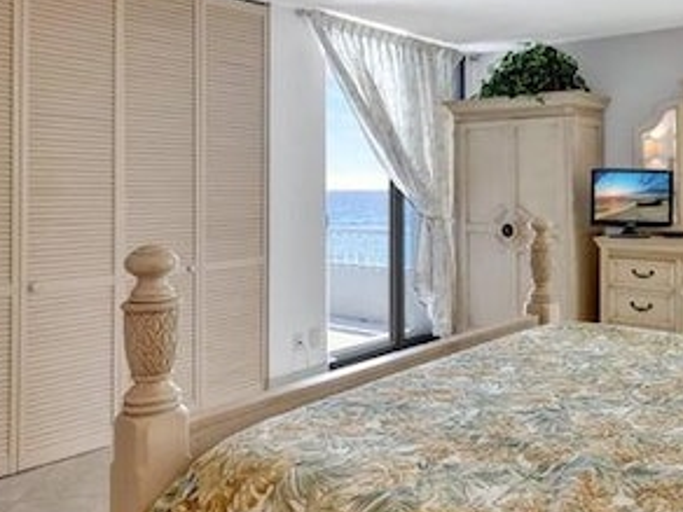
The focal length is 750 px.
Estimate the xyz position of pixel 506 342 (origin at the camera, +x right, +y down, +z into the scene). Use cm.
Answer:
(53, 28, 238)

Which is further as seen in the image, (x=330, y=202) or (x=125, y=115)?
(x=330, y=202)

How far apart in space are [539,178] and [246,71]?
6.33ft

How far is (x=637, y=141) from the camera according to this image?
4.59 metres

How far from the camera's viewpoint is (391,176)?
16.4ft

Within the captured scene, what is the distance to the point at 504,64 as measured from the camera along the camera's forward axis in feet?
16.1

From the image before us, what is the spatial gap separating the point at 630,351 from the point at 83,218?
2.53m

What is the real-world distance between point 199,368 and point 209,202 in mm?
848

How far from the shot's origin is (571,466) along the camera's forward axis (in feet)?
4.53

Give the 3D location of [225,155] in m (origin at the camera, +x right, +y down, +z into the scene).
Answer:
(-0.59, -0.55, 4.15)

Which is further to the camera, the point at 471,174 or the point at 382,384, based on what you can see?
the point at 471,174

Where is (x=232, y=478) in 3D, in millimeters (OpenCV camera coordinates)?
(-184, 398, 1488)

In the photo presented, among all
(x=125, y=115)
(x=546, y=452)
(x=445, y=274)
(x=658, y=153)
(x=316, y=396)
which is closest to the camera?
(x=546, y=452)

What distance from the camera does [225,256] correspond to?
420 cm

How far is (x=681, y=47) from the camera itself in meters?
4.37

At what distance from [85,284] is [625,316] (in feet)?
9.43

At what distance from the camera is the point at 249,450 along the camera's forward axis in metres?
1.54

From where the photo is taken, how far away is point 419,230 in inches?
210

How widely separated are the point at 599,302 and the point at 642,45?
171 centimetres

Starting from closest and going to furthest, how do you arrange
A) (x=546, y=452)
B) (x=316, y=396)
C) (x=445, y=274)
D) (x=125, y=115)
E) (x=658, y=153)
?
(x=546, y=452)
(x=316, y=396)
(x=125, y=115)
(x=658, y=153)
(x=445, y=274)

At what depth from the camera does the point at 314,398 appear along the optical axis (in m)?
1.95

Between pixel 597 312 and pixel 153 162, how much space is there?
109 inches

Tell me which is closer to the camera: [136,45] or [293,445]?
[293,445]
